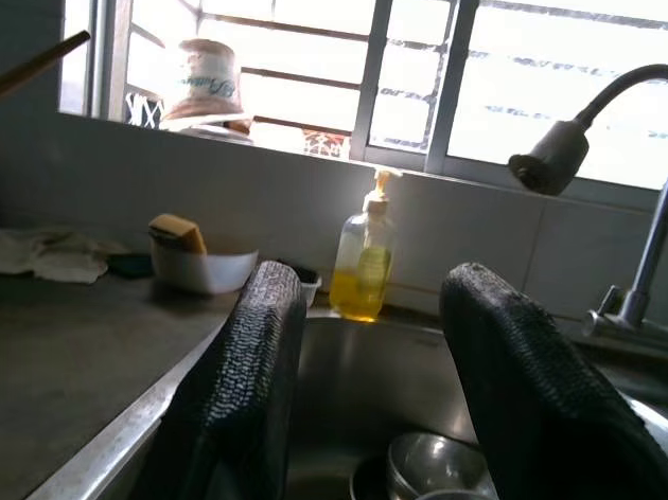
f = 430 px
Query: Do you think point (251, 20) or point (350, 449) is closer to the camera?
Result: In the depth comparison of point (251, 20) and point (350, 449), the closer one is point (350, 449).
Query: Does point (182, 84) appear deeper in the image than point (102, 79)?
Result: Yes.
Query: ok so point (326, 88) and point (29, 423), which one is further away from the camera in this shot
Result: Between point (326, 88) and point (29, 423), the more distant from the lens is point (326, 88).
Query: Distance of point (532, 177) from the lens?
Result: From where the picture was taken, point (532, 177) is about 34.3 cm away.
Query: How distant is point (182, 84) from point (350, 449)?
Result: As the crow flies, point (350, 449) to point (182, 84) is 72.7 cm.
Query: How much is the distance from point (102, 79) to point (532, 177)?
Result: Going straight from point (102, 79) to point (532, 177) covers 69.3 cm.
